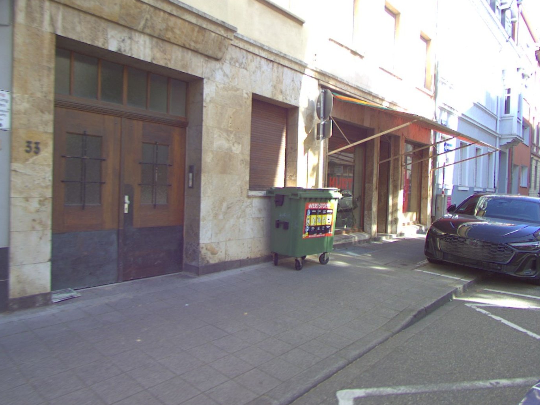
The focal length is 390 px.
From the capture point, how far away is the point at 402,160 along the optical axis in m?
11.7

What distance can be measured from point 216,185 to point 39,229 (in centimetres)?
268

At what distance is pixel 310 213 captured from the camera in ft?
21.7

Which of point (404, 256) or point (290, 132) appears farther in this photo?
point (404, 256)

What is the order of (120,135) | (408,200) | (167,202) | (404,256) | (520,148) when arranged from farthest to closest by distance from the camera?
(520,148) → (408,200) → (404,256) → (167,202) → (120,135)

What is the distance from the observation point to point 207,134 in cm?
585

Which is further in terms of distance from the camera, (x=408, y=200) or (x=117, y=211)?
(x=408, y=200)

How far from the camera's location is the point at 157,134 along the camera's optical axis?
5.61 metres

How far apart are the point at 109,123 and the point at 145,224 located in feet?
4.82

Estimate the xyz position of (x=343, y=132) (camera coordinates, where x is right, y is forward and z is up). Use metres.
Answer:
(1.71, 9.46, 1.60)

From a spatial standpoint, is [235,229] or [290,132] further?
[290,132]

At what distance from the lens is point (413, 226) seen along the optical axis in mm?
12625

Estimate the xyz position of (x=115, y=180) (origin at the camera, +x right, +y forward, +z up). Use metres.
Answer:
(-2.08, 5.10, 0.28)

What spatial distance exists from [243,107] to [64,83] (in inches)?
112

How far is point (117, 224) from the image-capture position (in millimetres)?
5155

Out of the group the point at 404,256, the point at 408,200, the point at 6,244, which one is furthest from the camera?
the point at 408,200

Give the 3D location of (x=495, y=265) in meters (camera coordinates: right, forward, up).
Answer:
(3.66, 6.84, -1.00)

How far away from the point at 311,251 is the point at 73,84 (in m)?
4.38

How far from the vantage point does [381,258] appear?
800cm

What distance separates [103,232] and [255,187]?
2970 millimetres

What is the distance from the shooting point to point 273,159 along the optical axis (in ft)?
24.7

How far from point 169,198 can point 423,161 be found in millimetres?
10456

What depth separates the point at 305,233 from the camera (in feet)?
21.6
